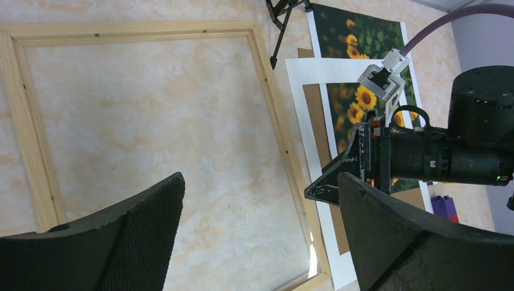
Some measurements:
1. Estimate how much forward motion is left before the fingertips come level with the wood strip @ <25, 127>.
Estimated 12.0cm.
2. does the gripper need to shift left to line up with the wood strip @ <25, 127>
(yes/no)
yes
